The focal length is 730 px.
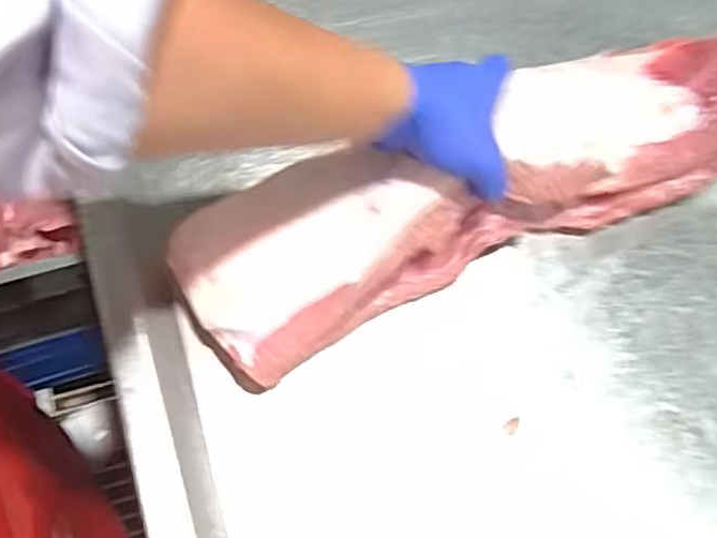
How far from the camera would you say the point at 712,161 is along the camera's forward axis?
1.907 feet

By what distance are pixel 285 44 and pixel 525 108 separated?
23.8 cm

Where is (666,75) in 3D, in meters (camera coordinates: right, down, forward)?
(0.237, -0.149, 0.568)

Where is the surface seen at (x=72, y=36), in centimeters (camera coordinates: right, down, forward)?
(-10.4, -8.4, 26.6)

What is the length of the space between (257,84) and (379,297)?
213 mm

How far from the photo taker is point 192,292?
1.670 feet

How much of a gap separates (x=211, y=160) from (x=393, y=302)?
7.22 inches

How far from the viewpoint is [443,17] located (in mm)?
624

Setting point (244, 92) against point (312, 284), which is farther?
point (312, 284)

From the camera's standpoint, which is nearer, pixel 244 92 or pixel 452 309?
pixel 244 92

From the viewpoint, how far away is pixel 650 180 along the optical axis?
0.570m

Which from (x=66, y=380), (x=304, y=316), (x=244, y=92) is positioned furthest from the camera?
(x=66, y=380)

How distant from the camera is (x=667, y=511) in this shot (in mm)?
510

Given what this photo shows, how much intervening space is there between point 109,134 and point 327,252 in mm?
221

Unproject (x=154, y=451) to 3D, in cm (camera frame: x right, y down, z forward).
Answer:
(-13.7, 12.3, 49.3)

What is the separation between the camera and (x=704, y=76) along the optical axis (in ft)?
1.856

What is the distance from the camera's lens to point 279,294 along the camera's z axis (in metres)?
0.495

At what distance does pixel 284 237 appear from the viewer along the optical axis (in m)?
0.502

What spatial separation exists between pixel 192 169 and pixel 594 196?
0.313 meters

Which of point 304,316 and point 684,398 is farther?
point 684,398

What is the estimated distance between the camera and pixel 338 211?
0.497 m

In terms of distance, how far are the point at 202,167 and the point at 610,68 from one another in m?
0.331

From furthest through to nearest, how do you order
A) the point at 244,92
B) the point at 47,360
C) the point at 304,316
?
1. the point at 47,360
2. the point at 304,316
3. the point at 244,92
